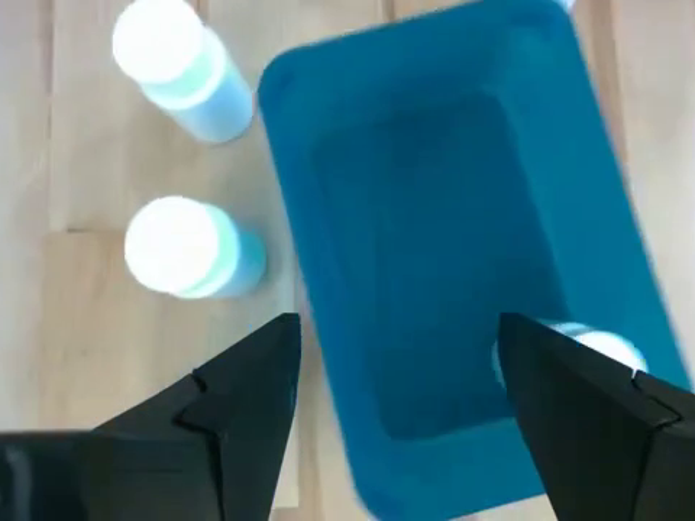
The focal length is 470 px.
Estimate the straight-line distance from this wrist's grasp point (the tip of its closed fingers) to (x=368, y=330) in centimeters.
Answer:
13.0

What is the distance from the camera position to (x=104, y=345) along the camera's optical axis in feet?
0.807

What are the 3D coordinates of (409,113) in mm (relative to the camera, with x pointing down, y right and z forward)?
(-77, 33, 247)

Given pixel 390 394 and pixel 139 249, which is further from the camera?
pixel 390 394

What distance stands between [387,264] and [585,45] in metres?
0.158

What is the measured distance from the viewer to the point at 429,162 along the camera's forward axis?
0.799 feet

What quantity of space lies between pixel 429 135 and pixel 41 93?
21.3cm

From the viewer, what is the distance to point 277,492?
0.232m

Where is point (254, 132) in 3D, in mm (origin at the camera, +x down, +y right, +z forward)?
(-68, -49, 252)

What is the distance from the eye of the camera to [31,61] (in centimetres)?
26.5

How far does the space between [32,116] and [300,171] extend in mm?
154

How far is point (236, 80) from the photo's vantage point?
0.737 feet

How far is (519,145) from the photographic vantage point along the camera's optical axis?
24.1cm

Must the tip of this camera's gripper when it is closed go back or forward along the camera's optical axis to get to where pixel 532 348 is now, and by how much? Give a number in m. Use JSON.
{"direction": "back", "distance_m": 0.021}

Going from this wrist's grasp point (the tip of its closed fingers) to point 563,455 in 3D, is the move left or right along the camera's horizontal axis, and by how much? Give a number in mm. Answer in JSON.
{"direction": "right", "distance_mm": 21}

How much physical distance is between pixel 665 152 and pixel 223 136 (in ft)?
0.749

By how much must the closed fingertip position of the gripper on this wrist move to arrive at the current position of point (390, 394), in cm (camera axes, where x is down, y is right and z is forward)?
(4.8, 0.6, 12.5)

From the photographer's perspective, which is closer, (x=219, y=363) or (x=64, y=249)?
(x=219, y=363)

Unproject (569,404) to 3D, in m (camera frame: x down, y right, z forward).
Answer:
(0.024, 0.036, 0.075)

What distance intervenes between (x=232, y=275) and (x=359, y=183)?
0.086m

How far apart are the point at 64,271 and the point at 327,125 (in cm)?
15.8

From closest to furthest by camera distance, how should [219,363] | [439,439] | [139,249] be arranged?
[219,363], [139,249], [439,439]

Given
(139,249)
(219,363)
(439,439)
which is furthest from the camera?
(439,439)

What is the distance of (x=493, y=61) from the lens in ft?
0.719

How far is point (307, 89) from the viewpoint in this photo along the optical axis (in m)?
0.217

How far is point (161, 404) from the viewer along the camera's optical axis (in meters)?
0.065
